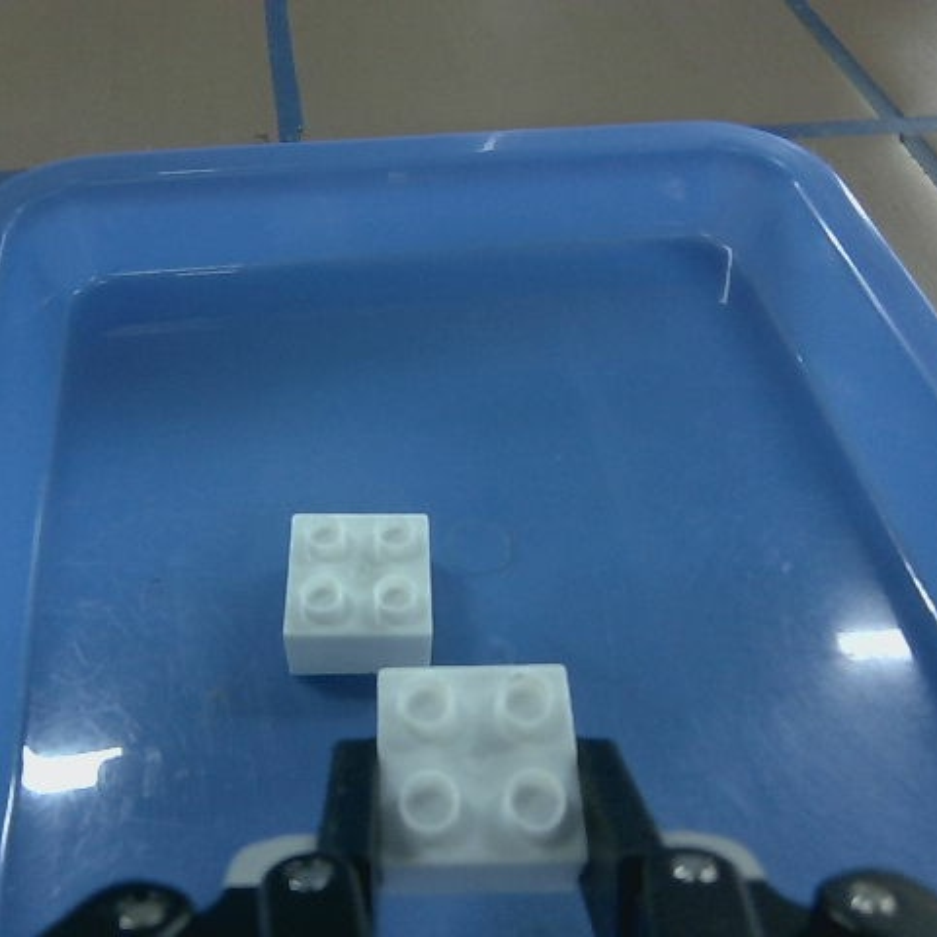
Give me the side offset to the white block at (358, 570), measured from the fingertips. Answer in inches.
0.9 in left

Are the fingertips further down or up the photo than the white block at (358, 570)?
down

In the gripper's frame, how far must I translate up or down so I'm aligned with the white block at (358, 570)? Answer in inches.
1.2 in up

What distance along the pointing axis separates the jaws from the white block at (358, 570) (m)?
0.046 m

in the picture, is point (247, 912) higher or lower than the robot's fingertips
lower

